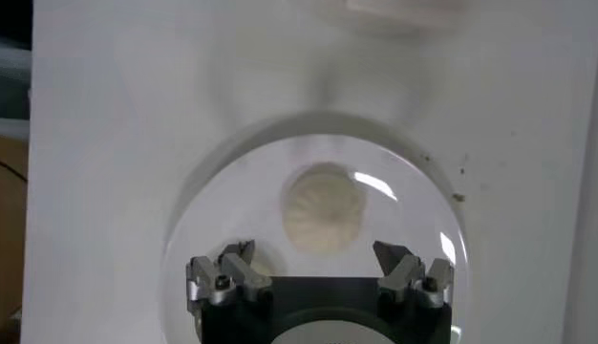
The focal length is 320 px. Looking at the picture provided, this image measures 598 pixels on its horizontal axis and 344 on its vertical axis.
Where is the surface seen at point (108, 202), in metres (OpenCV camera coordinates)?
(-0.188, 0.030, 0.310)

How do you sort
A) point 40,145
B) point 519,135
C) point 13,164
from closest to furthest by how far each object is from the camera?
1. point 40,145
2. point 519,135
3. point 13,164

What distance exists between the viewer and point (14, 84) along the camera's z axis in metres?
0.768

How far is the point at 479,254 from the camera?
1.161 ft

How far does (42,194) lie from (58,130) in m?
0.064

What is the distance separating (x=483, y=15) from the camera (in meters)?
0.342

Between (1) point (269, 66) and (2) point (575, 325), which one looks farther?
(2) point (575, 325)

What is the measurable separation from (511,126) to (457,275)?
0.176m

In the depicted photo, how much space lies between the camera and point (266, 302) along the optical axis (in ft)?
0.491

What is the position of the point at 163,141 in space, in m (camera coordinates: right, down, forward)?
(-0.134, -0.030, 0.313)

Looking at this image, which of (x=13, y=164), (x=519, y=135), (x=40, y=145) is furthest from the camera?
(x=13, y=164)

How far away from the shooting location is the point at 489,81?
0.346 metres

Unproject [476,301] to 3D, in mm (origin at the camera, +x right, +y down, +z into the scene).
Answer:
(203, 148, 357)

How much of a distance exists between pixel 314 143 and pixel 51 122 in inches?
9.97

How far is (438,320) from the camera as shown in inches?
5.63

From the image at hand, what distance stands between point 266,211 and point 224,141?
81 millimetres

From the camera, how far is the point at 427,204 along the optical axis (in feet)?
1.063

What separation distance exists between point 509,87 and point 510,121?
38 millimetres

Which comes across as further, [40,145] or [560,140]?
[560,140]

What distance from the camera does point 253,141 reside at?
1.058 feet

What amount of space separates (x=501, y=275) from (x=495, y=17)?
0.944ft

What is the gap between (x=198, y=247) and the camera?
30.2 centimetres
